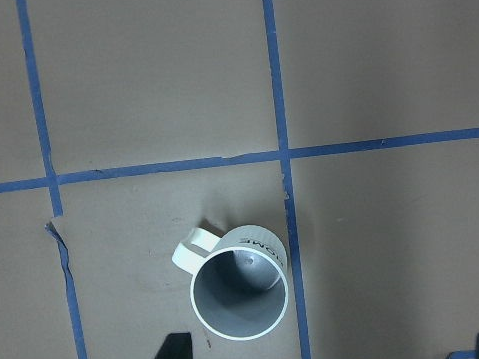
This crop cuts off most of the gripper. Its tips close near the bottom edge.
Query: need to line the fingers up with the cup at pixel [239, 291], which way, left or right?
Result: For the cup at pixel [239, 291], it's left.
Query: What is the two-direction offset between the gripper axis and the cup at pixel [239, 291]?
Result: The gripper should go 7.0 cm to the left and 9.3 cm down.
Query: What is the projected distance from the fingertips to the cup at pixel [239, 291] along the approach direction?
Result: I'd say 31.2 cm.
